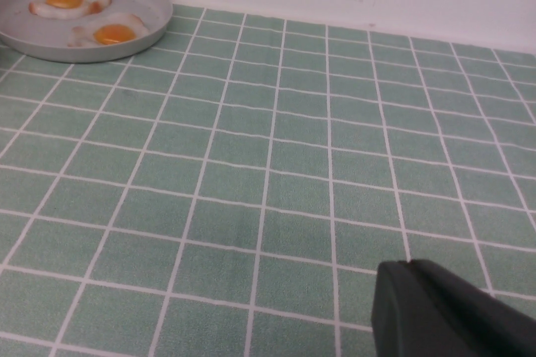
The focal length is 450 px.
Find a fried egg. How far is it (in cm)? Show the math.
Position in the image: (117, 28)
Edge pixels: (69, 39), (142, 21)
Span in the image = sqrt((142 - 69)^2 + (39 - 21)^2) = 75 px
Real span ≈ 8.2 cm
Depth = focal length * real span / span in the image = 450 * 8.2 / 75 = 49.2 cm
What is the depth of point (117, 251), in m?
0.28
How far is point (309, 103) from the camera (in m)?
0.42
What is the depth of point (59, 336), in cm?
23.5
